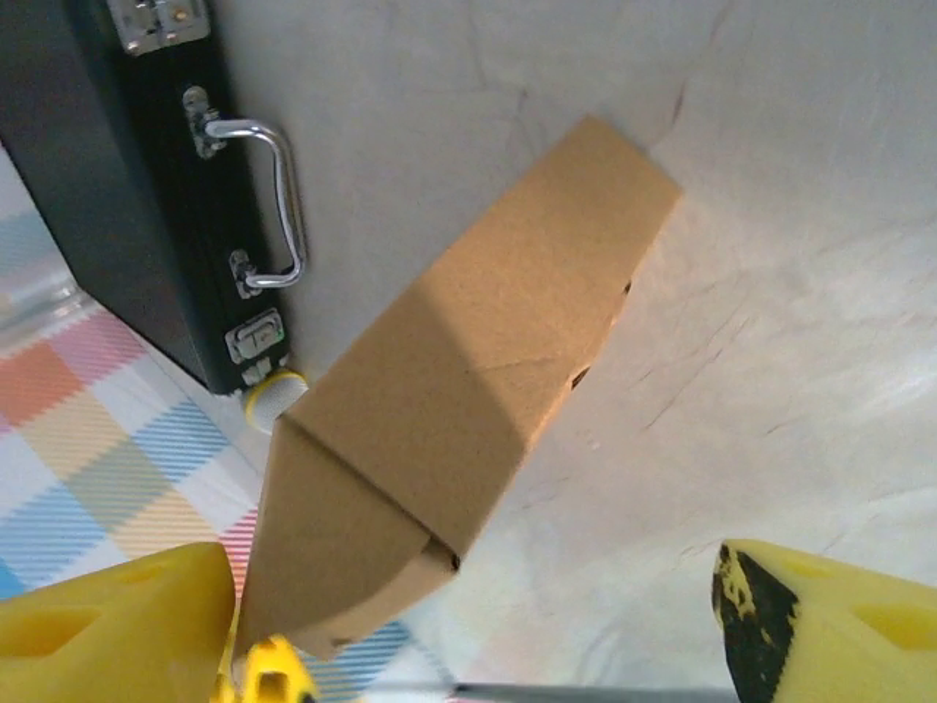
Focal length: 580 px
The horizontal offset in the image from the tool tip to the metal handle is 12 cm to the left.
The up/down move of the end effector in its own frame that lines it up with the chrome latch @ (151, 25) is 9 cm up.
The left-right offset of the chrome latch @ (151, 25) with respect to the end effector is 14 cm to the left.
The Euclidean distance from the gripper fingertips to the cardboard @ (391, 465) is 2 cm.
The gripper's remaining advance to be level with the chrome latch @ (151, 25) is 22 cm.
